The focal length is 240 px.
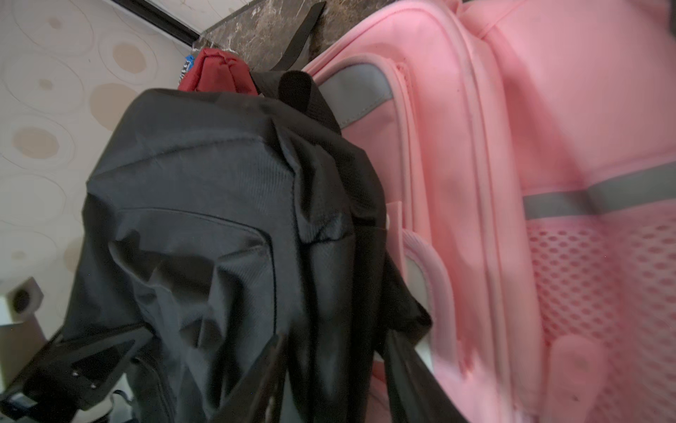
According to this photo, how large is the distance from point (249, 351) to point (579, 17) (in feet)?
0.62

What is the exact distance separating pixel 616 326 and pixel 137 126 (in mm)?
226

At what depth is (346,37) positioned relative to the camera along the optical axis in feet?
0.51

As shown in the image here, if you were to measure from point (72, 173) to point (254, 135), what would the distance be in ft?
2.33

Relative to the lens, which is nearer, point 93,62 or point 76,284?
point 76,284

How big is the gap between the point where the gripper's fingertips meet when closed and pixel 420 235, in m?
0.06

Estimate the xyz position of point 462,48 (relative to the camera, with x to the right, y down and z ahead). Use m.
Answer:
(0.056, -0.067, 0.104)

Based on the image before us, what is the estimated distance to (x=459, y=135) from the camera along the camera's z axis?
0.10 m

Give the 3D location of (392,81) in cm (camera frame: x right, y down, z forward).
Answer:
(2.8, -6.0, 11.9)

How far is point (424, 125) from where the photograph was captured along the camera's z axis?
120 millimetres

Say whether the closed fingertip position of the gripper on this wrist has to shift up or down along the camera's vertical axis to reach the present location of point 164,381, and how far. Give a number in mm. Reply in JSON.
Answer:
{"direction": "down", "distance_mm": 102}

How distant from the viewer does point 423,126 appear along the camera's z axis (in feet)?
0.40

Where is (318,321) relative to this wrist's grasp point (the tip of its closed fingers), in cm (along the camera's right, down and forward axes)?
(-0.7, -1.1, -0.4)

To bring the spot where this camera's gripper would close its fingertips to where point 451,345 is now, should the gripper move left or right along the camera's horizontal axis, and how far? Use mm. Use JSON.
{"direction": "right", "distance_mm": 46}

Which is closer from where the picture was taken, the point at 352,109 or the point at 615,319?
the point at 615,319

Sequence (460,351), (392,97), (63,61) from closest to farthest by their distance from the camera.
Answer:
(460,351)
(392,97)
(63,61)

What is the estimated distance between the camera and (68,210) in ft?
1.77

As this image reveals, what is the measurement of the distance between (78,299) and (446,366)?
1.116ft

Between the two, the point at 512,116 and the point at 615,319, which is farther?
the point at 512,116

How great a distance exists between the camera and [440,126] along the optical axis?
0.370ft

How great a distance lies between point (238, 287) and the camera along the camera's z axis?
11.9 centimetres

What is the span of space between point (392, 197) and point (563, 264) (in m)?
0.07

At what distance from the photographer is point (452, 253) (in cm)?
10.4

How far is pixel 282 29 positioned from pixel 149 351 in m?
0.39

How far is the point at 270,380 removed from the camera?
7.3 cm

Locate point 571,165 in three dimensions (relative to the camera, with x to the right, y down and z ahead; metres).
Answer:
(0.084, -0.015, 0.084)

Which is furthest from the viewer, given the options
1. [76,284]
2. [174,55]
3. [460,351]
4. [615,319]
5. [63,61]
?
[174,55]
